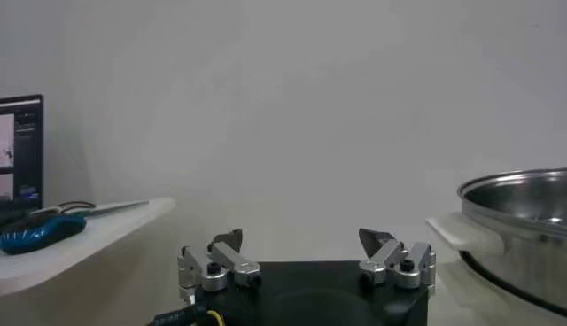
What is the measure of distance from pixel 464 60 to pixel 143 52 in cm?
68.6

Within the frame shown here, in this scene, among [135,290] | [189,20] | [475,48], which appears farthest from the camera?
[135,290]

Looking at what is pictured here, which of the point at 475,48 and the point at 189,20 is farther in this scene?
the point at 189,20

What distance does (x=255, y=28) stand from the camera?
62.1 cm

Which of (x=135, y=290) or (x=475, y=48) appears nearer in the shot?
(x=475, y=48)

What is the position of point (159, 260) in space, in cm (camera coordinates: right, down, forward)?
(-30.4, 22.9, 69.7)

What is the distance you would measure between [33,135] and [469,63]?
2.944 ft

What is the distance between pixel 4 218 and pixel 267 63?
1.940 feet

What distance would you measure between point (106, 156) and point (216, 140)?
275 millimetres

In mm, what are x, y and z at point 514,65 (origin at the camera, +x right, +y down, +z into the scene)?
(446, -197, 563)

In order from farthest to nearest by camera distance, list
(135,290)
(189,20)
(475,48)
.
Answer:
(135,290), (189,20), (475,48)

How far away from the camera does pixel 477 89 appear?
576mm

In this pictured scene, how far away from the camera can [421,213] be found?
0.61 m

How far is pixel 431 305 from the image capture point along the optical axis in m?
0.48

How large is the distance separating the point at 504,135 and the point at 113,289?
953 millimetres

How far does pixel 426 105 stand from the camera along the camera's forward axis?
592 millimetres

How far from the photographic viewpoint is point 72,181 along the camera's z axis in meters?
0.70

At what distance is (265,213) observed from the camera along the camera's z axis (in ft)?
2.15

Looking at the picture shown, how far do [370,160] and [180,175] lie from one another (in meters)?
0.43

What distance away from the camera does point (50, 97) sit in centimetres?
68.9

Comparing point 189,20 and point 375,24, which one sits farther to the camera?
point 189,20

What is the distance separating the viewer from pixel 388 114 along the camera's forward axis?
1.977ft

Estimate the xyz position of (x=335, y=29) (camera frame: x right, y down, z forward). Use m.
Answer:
(0.102, -0.282, 0.601)
